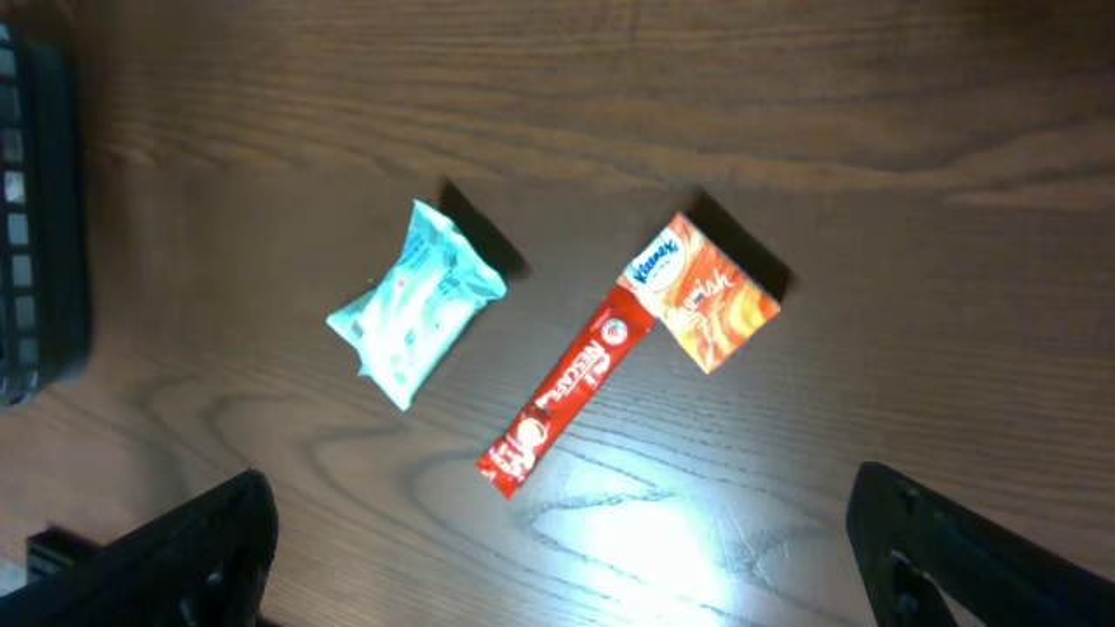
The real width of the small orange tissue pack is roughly 2 inches.
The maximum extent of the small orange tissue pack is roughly 3 inches.
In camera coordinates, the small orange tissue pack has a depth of 12 inches.
